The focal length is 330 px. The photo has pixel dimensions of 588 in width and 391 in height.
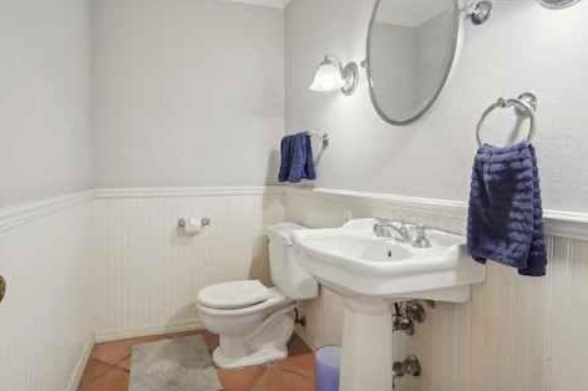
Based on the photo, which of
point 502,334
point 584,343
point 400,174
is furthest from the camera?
point 400,174

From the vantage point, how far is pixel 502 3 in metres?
0.99

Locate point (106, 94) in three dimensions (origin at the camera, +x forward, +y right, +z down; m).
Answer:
(2.02, -1.24, -0.67)

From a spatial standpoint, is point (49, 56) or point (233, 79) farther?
point (233, 79)

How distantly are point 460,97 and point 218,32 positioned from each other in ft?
5.87

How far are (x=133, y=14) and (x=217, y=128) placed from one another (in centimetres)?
94

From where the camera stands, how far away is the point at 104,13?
1976mm

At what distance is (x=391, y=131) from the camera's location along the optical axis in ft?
4.73

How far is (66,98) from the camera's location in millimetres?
1455

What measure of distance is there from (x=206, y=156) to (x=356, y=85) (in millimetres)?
1177

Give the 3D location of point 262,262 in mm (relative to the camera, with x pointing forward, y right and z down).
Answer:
(2456, -248, 483)

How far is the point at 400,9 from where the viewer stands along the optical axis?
1.35 m

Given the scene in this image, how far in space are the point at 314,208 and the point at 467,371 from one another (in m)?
1.10

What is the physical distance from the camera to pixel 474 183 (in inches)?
37.9

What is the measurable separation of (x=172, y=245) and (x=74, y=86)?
45.5 inches

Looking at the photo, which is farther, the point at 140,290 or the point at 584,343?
the point at 140,290

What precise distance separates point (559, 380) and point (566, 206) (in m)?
0.44

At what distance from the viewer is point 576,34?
843 millimetres

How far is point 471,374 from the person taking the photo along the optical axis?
1.14 metres

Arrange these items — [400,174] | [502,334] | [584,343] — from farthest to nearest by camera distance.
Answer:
[400,174]
[502,334]
[584,343]

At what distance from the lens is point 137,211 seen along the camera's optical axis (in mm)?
2119

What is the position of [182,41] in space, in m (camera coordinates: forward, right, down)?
(2.18, -0.79, -1.09)

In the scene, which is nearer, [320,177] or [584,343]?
[584,343]
